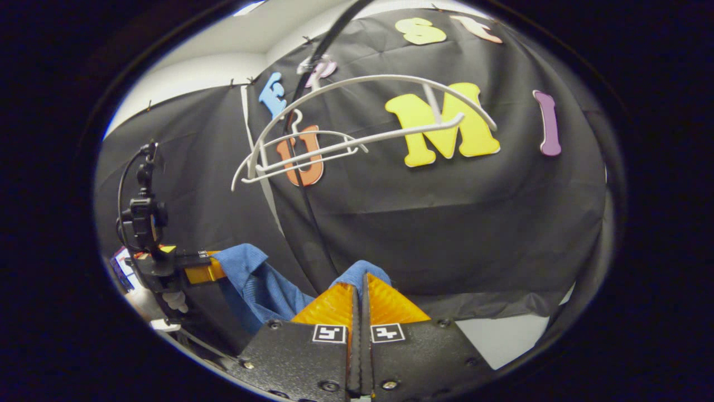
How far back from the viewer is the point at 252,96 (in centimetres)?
70.9

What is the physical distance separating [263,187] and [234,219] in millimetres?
325

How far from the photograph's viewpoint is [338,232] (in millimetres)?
806

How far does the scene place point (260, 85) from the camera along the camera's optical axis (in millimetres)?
671

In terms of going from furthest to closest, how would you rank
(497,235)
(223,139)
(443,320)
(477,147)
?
(223,139), (497,235), (477,147), (443,320)

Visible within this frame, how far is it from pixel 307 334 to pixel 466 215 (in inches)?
26.17

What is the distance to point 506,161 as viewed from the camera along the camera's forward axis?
430mm

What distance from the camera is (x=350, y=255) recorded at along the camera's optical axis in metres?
0.828

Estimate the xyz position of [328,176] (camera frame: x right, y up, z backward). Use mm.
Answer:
(-122, 138, -730)

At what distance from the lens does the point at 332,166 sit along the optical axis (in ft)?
2.324

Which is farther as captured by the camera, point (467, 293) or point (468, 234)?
point (467, 293)

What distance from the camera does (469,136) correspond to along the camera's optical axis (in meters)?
0.464

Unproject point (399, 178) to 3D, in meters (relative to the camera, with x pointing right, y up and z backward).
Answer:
(0.150, 0.108, -0.625)

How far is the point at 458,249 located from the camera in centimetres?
63.0

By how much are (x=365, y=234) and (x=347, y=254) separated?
0.172 metres

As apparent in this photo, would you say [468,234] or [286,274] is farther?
[286,274]

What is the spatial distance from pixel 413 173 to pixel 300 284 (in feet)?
3.438

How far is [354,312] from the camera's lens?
84 mm

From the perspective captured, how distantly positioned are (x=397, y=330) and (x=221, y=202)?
1168 millimetres

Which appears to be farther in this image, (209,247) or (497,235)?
(209,247)

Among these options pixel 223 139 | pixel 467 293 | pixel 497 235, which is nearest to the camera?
pixel 497 235

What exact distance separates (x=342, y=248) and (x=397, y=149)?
55.5 cm

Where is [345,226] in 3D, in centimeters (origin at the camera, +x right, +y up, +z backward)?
(-5.5, -10.8, -78.1)
